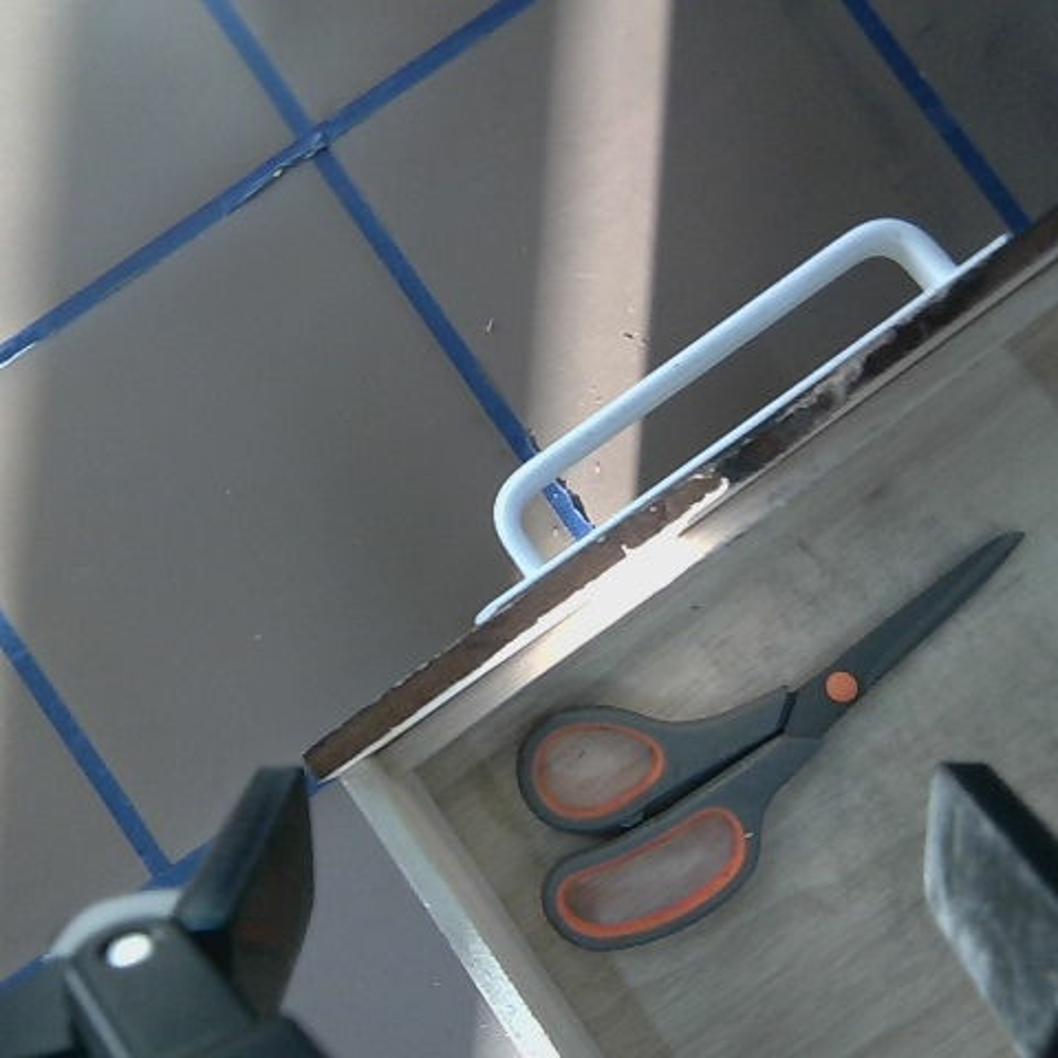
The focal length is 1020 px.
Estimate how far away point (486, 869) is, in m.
0.333
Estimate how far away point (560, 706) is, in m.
0.335
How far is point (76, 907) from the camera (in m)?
0.426
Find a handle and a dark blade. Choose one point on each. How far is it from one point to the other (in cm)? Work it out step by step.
Handle: at (898, 241), depth ≈ 31.9 cm
Dark blade: at (869, 660), depth ≈ 32.7 cm
Difference across the image ≈ 13.2 cm
Depth difference = 32.7 - 31.9 = 0.8 cm
Total distance = √(difference across the image² + depth difference²) = √(13.2² + 0.8²) = 13.2 cm
